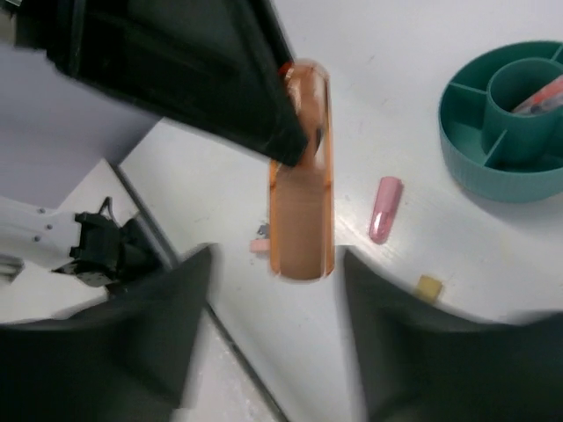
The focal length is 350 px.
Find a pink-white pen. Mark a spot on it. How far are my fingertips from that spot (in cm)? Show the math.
Where the fingertips would meet: pixel (275, 252), depth ~ 14.9 cm
Pink-white pen: pixel (390, 189), depth ~ 43.6 cm
Ahead = object depth - fingertip depth = 43.6 - 14.9 = 28.7 cm
Right of the fingertips ~ 13.3 cm
Down from the fingertips ~ -4.3 cm
Straight-line distance = sqrt(ahead**2 + right**2 + down**2) = sqrt(28.7**2 + 13.3**2 + (-4.3)**2) = 31.9 cm
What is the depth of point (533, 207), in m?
0.370
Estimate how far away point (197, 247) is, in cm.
54.1
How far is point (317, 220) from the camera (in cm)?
13.4
